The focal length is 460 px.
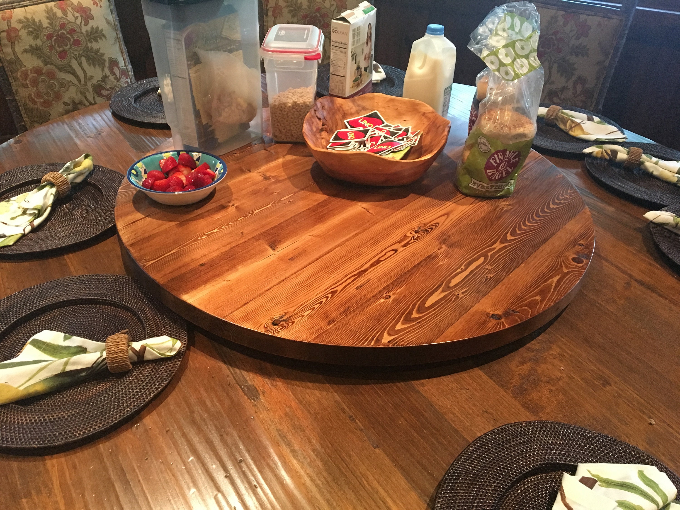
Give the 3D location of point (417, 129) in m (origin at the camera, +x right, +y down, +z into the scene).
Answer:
(0.21, -0.33, 1.21)

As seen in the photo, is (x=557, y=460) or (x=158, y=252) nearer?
(x=557, y=460)

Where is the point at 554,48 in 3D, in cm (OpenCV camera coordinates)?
(90, -86, 191)

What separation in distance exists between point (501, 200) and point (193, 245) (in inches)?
27.3

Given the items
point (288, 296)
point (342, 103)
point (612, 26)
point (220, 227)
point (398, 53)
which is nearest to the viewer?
point (288, 296)

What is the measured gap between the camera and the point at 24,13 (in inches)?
59.5

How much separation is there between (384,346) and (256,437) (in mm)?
223

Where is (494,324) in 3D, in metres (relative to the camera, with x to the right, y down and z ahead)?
(0.25, 0.11, 0.73)

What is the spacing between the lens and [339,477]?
1.94ft

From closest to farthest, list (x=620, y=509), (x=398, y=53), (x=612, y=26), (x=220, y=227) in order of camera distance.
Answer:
(x=620, y=509) < (x=220, y=227) < (x=612, y=26) < (x=398, y=53)

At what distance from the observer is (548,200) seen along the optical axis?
107cm

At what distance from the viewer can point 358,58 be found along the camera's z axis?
125 centimetres

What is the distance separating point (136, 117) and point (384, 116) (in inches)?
29.7

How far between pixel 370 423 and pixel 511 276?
388 mm

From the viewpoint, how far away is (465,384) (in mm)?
713

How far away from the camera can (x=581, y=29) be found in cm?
182

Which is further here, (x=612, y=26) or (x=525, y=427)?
(x=612, y=26)

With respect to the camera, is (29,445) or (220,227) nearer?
(29,445)

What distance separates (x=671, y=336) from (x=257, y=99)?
1.04 meters

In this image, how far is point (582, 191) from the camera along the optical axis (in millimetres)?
1200

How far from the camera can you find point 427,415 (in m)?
0.67

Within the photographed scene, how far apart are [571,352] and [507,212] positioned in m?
0.36

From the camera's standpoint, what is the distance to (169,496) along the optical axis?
565mm
